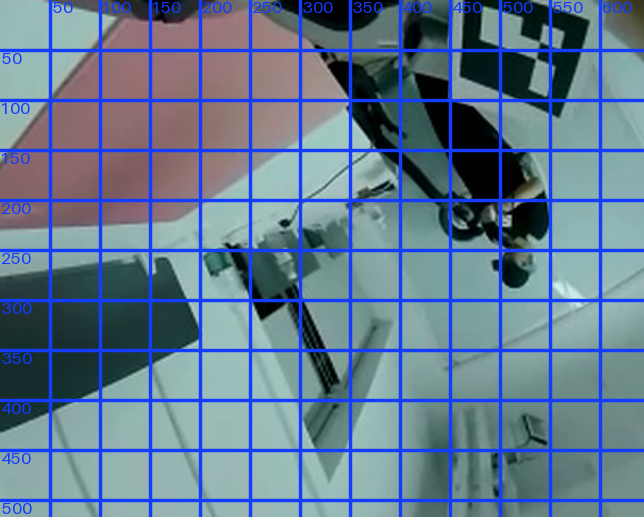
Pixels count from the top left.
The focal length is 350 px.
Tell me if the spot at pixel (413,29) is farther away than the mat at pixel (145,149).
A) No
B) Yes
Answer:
A) No
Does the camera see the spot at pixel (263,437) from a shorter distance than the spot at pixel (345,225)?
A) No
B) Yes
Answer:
B) Yes
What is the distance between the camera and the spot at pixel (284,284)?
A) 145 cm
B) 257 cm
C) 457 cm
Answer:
A) 145 cm
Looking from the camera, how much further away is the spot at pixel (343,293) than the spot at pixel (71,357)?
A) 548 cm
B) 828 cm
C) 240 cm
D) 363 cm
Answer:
C) 240 cm
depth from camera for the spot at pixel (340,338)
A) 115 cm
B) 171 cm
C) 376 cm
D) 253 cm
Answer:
D) 253 cm
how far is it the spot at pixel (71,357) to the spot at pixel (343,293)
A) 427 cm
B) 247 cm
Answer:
B) 247 cm
